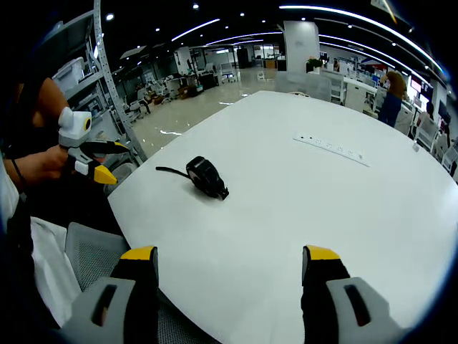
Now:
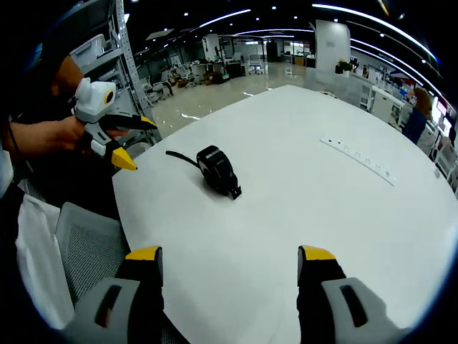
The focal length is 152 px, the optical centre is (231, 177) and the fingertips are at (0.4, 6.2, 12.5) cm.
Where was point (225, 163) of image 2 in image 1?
[211, 170]
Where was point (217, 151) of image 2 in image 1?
[204, 160]
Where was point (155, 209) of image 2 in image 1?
[154, 219]
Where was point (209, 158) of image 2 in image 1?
[197, 167]
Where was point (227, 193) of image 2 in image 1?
[216, 195]
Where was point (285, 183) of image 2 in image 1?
[266, 180]
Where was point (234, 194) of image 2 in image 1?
[223, 195]
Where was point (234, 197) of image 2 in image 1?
[223, 197]
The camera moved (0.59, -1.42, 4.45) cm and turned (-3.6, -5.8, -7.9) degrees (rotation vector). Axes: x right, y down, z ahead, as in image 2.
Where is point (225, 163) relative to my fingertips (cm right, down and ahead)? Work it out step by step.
Match in image 1: (211, 170)
Lens distortion: small
With the camera's turn undone = (211, 170) rotated by (3.6, 5.8, 7.9) degrees = (228, 159)
Disparity in y = 159 - 163 = -4 px, too small to triangulate
Estimated depth ≈ 28.1 cm
Right of the camera ≈ -1.3 cm
Down from the camera ≈ -2.5 cm
Offset = (right, down, depth) - fingertips = (-1.3, -2.5, 28.1) - (0.4, 6.2, 12.5) = (-1.7, -8.7, 15.6) cm
Between the fingers? no
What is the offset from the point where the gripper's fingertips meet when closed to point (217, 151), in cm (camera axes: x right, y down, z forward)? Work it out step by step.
Match in image 1: (204, 160)
Lens distortion: small
With the camera's turn undone = (204, 160) rotated by (3.6, 5.8, 7.9) degrees = (223, 148)
Disparity in x = 223 - 217 = 6 px, too small to triangulate
Estimated depth ≈ 28.6 cm
Right of the camera = (x - centre x) · depth / focal length = (217 - 231) · 28.6 / 152 = -2.6 cm
Down from the camera = (y - centre y) · depth / focal length = (151 - 177) · 28.6 / 152 = -4.9 cm
Offset = (right, down, depth) - fingertips = (-2.6, -4.9, 28.6) - (0.4, 6.2, 12.5) = (-3.0, -11.1, 16.1) cm
Between the fingers? no
